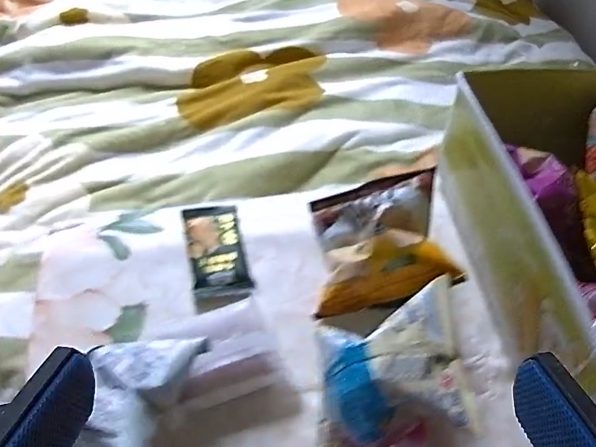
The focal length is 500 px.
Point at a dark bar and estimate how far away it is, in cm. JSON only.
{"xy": [218, 251], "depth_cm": 43.0}
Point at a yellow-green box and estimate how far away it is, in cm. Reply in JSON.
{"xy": [502, 235], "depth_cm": 36.7}
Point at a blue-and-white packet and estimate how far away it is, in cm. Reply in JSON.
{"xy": [389, 374], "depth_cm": 29.3}
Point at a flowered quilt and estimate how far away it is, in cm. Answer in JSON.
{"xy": [112, 105], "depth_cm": 86.0}
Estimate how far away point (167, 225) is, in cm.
46.1
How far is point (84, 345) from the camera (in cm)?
37.0
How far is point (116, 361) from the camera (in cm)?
28.8
